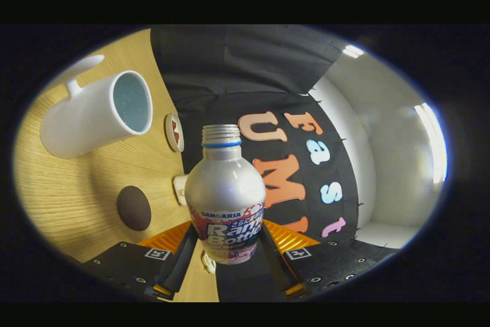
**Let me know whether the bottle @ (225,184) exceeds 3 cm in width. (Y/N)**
Y.

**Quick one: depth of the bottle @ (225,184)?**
Around 9.5 cm.

